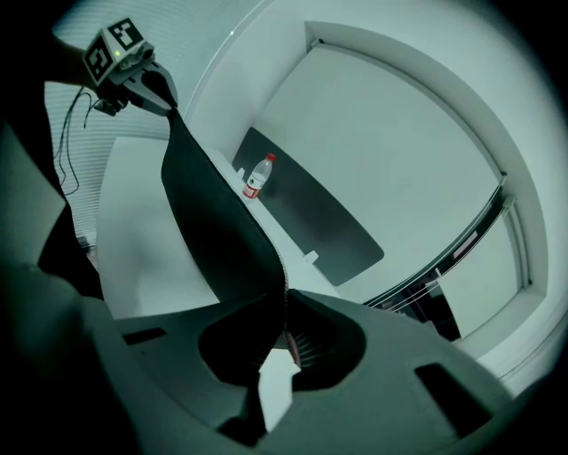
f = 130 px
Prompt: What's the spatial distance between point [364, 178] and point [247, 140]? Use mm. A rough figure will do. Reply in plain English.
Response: Estimated: 605mm.

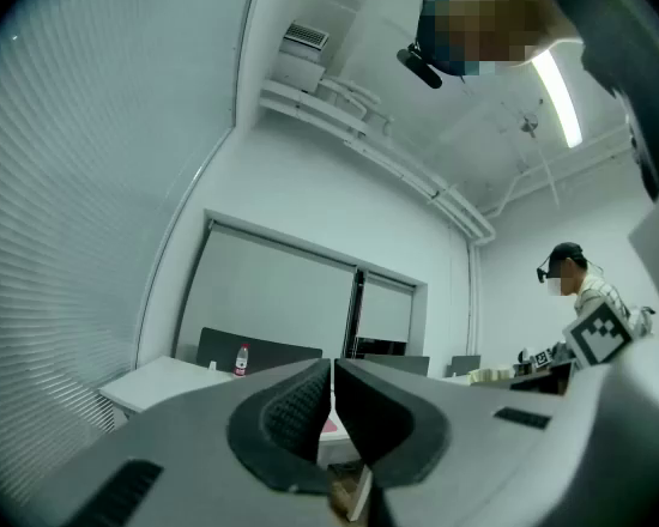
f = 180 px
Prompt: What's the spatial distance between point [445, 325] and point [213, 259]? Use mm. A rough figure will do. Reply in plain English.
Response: Estimated: 2490mm.

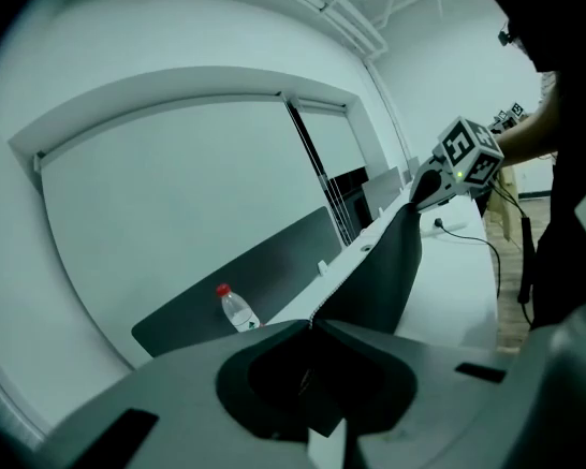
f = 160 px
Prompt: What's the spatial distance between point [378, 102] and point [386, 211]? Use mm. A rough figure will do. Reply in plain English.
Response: Estimated: 1769mm.

